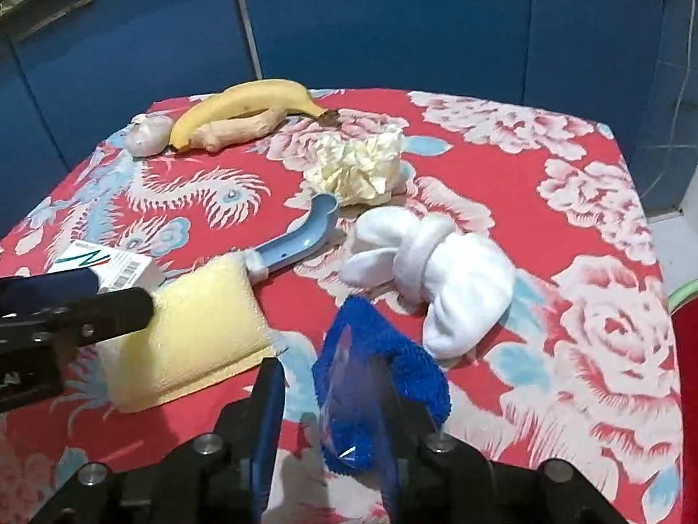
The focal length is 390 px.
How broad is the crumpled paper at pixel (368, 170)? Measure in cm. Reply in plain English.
The real-world width of the crumpled paper at pixel (368, 170) is close to 3.9 centimetres.

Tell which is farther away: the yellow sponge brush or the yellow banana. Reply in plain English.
Between the yellow sponge brush and the yellow banana, the one lying at greater depth is the yellow banana.

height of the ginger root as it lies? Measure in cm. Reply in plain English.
As it sits, the ginger root is 2.2 centimetres tall.

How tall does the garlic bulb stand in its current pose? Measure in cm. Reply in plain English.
The garlic bulb rises 3.5 centimetres from the table.

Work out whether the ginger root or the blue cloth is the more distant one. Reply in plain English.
Of the ginger root and the blue cloth, the more remote from the camera is the ginger root.

